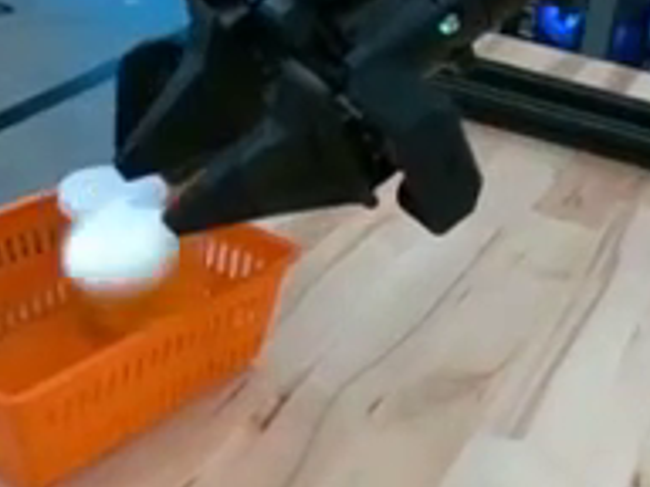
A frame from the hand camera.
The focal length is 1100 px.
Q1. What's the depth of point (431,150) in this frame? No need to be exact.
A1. That's 0.39 meters.

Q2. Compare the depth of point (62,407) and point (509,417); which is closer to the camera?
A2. It's point (62,407).

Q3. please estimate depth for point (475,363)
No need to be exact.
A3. Close to 0.51 meters.

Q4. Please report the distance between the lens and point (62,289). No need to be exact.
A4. It's about 0.51 meters away.

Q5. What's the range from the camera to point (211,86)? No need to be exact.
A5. 0.47 meters or so.

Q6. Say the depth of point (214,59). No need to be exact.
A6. Depth: 0.47 meters.

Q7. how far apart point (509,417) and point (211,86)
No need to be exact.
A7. About 0.19 meters, straight-line.

